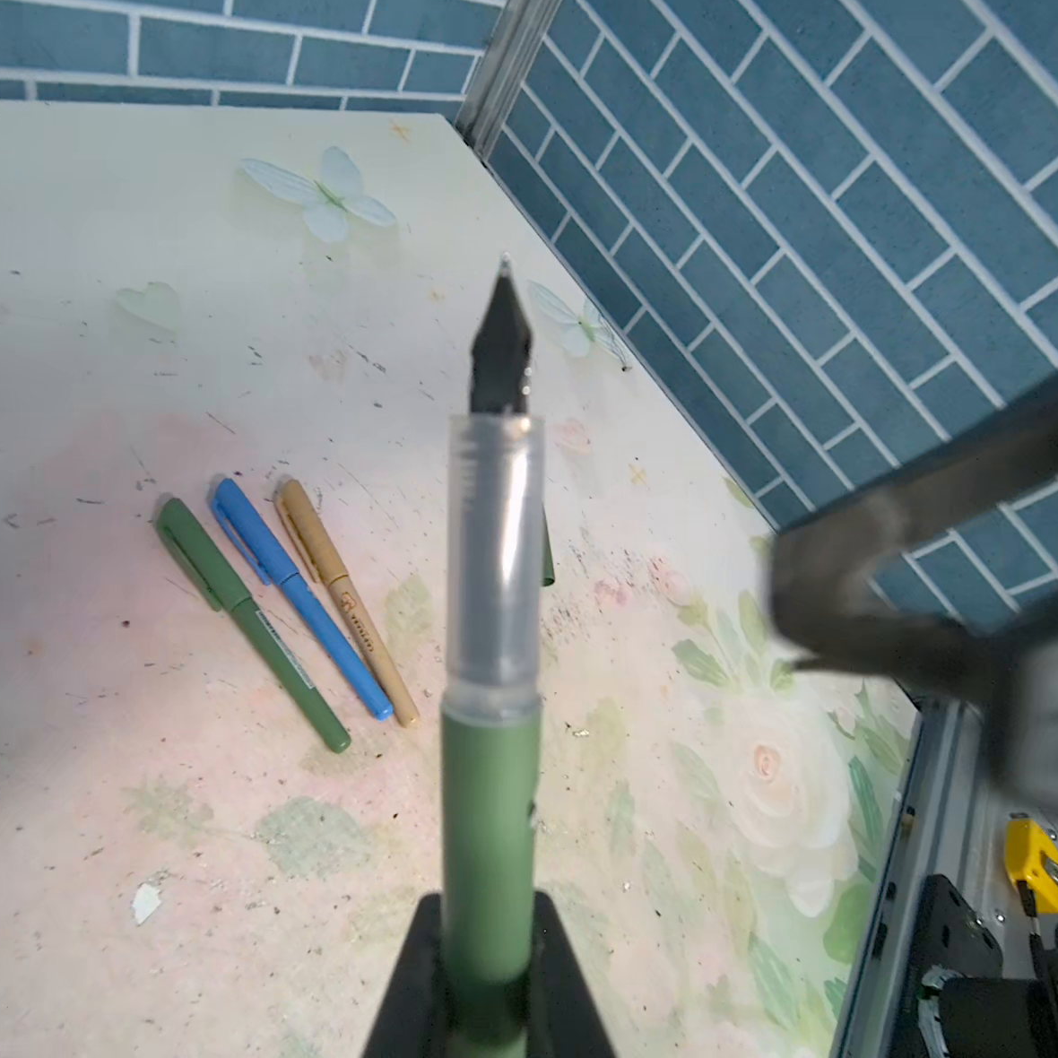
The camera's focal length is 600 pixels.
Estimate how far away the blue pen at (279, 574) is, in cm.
28.2
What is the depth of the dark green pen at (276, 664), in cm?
26.7
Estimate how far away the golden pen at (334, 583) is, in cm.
29.3
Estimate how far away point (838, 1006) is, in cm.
35.8
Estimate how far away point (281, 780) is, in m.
0.26
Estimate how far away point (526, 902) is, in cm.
7.4
